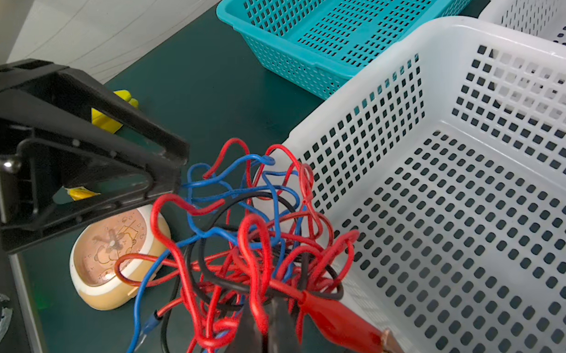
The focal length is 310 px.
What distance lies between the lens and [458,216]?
0.31 m

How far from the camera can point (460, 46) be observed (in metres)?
0.30

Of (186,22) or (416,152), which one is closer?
(416,152)

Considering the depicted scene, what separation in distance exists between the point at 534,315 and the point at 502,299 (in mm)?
21

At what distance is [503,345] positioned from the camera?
260 mm

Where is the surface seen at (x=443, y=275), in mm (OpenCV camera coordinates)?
(136, 78, 288)

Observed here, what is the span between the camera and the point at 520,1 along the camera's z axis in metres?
0.32

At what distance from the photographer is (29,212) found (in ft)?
0.44

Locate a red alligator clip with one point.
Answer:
(343, 325)

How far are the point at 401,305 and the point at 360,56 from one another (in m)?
0.32

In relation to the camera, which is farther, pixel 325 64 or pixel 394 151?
pixel 394 151

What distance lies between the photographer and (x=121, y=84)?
54.2 centimetres

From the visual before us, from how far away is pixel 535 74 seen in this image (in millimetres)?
270

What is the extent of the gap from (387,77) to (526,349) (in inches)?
8.75

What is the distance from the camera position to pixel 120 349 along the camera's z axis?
0.31 metres

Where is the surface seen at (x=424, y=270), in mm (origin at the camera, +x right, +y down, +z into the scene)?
(124, 75, 295)

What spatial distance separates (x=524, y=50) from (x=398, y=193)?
0.16m

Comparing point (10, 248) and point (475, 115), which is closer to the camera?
point (10, 248)
